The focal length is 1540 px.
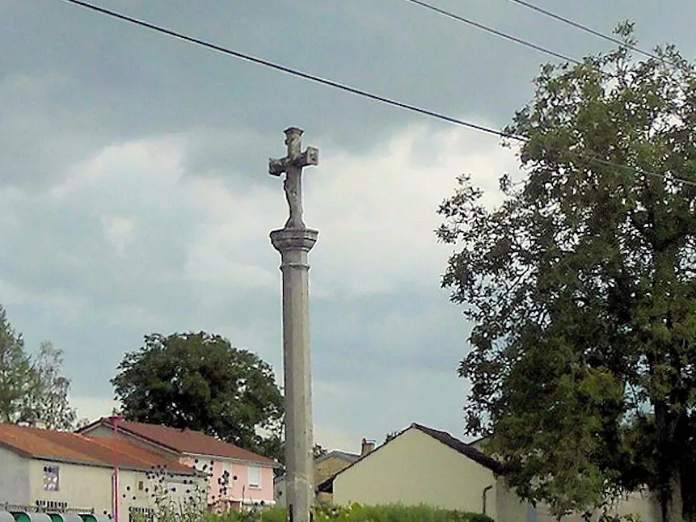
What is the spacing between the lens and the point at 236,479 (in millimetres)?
77824

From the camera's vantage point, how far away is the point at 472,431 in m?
49.8

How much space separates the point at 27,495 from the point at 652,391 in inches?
1051

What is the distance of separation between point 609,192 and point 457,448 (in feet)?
69.8

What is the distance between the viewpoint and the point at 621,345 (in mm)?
47136

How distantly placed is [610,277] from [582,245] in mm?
1688

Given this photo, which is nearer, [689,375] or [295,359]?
[295,359]

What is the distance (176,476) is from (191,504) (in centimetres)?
4208

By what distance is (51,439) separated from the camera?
66.2 m

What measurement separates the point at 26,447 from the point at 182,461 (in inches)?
541

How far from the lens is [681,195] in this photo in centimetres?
4659

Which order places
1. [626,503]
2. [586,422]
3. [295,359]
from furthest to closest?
[626,503]
[586,422]
[295,359]

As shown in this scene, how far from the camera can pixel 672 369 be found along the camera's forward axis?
46.3 m

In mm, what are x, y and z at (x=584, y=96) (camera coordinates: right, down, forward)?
(7333, -5100, 48103)

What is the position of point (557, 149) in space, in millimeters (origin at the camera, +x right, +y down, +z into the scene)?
(6295, -3347, 46694)

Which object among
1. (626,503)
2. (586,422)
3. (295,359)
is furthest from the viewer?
(626,503)

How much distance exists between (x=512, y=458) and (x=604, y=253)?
6.74 metres

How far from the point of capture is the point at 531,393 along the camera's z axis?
155 feet

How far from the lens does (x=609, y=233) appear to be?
46889 millimetres

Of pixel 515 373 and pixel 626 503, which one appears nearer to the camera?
pixel 515 373

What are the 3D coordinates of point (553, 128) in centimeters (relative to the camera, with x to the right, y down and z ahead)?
(638, -414, 4823)

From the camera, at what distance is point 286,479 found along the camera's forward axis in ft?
65.1

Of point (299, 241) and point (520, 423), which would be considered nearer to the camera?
point (299, 241)
